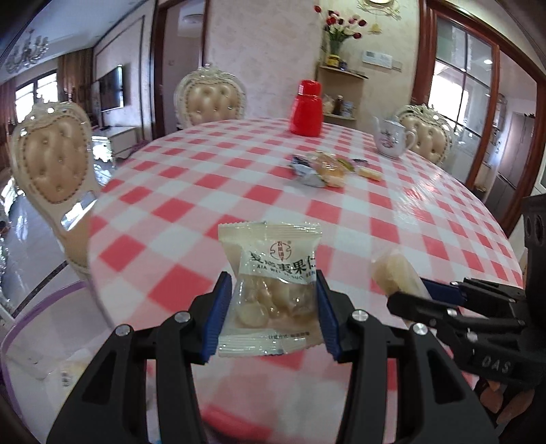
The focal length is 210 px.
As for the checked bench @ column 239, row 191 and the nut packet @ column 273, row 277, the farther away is the checked bench.
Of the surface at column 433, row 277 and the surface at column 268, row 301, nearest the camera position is the surface at column 268, row 301.
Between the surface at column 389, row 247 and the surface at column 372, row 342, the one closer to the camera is the surface at column 372, row 342.
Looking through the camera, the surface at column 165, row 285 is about 203 mm away.
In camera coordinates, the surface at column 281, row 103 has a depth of 1385 mm.
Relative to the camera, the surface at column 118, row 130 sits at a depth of 2297 mm.
